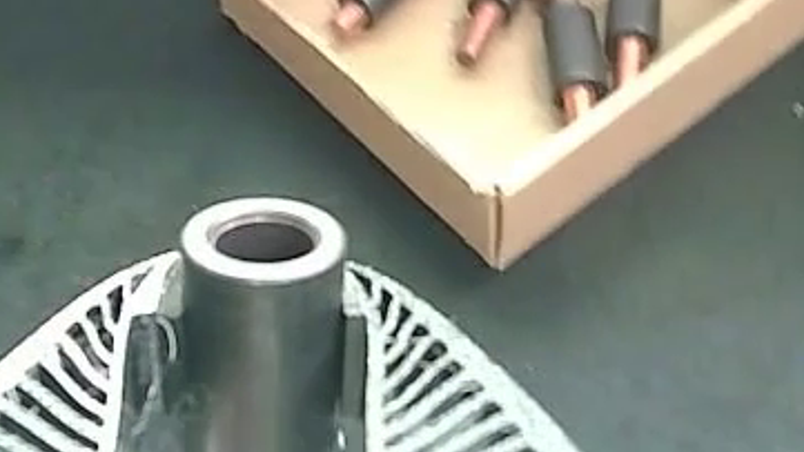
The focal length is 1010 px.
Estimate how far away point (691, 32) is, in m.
0.34
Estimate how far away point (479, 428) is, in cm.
9.8
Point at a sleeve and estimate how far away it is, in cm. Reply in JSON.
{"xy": [259, 370], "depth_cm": 11.9}
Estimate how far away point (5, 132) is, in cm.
36.3
